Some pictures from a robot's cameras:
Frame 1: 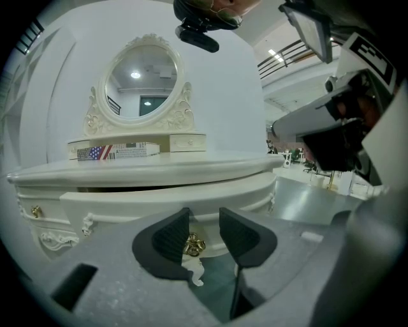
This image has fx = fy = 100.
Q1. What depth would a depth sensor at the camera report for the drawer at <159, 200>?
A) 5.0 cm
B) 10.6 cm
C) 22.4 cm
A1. B

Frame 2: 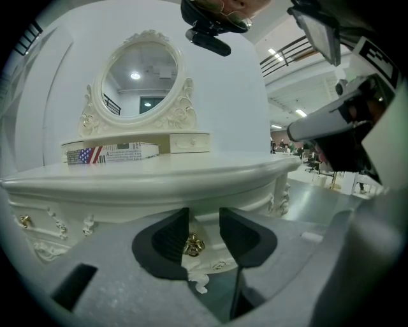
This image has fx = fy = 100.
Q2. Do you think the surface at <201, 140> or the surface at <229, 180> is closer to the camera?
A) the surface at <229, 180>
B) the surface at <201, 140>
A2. A

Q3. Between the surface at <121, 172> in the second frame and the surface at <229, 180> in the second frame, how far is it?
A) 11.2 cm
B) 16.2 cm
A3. A

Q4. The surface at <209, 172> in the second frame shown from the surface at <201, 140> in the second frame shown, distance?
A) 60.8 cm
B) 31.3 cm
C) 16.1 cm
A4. B

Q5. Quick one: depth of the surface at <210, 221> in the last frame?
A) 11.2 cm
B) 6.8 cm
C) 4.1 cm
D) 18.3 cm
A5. A

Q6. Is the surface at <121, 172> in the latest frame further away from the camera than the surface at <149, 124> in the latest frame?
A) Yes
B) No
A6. B

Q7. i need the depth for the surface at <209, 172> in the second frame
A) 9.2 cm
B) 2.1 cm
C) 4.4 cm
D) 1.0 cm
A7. A

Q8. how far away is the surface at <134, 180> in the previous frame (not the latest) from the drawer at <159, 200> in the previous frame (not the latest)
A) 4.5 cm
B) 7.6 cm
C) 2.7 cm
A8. A

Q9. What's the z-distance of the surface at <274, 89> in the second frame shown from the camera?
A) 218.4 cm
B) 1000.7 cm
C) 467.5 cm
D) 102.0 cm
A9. A

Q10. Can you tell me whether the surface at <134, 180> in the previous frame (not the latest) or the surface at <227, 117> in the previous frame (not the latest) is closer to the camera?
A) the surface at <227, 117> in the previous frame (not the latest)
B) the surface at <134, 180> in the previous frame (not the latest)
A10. B

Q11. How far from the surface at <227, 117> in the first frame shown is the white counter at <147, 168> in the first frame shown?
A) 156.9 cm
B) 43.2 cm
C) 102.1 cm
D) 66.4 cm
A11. D

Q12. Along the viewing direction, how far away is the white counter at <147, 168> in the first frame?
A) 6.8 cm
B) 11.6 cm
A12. B

